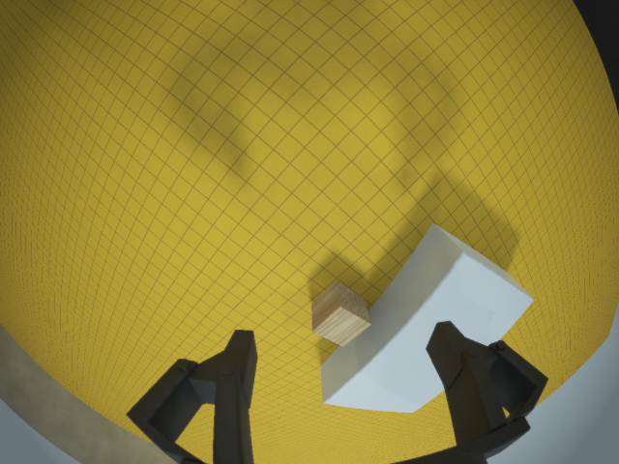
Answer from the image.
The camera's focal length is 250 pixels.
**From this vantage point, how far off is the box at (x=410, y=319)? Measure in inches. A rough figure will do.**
5 in

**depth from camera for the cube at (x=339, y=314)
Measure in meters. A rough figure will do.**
0.13 m

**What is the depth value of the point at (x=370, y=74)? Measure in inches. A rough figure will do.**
4 in

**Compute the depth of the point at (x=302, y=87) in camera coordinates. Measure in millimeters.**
106 mm

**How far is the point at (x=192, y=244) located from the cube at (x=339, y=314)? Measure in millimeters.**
94 mm

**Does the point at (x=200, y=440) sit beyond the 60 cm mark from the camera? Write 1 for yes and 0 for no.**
0

